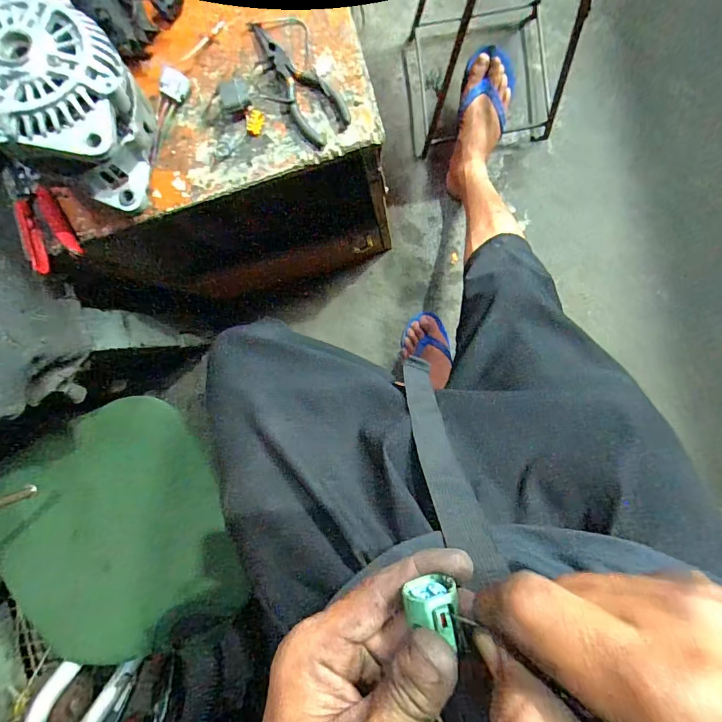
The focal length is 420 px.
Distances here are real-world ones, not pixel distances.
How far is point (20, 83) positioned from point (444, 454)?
1.527 ft

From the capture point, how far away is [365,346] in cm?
96.5

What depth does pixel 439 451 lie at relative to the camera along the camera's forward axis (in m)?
0.35

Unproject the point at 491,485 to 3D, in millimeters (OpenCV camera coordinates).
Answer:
(103, 98, 331)

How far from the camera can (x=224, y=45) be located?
474 millimetres

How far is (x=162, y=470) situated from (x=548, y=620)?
72.1 cm

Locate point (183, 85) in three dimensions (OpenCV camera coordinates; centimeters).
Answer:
(-19.4, -30.1, 46.7)

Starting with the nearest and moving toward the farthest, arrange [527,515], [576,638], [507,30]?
[576,638] → [527,515] → [507,30]

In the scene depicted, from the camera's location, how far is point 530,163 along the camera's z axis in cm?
92.9

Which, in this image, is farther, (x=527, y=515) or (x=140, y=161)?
(x=140, y=161)

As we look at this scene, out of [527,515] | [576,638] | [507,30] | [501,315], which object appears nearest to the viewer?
[576,638]

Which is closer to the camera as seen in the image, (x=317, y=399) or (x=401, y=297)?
(x=317, y=399)

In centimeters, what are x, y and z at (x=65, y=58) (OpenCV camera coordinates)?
(-24.9, -25.4, 36.0)

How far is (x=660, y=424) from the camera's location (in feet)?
1.17

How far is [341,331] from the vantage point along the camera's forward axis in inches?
39.00

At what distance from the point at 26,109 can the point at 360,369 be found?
0.36 metres

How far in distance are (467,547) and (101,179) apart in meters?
0.48

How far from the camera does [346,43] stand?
0.46m

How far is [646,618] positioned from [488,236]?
619 mm

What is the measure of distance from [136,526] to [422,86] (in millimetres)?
1038

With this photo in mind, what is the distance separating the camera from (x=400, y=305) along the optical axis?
0.95 meters

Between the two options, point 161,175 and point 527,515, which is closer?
point 527,515

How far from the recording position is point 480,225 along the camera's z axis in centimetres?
70.4
